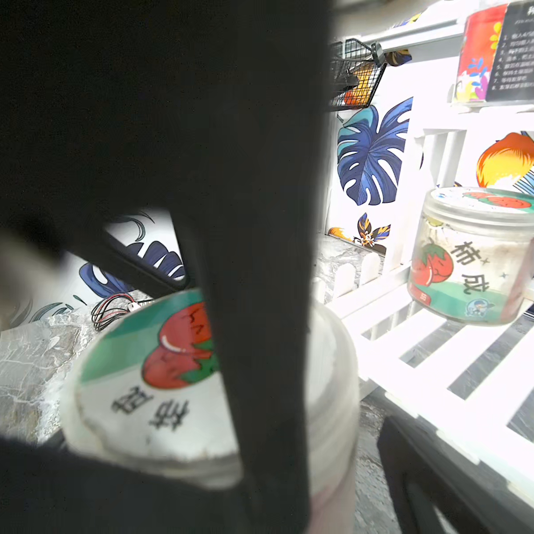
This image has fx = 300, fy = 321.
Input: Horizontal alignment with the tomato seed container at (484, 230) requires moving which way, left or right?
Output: right
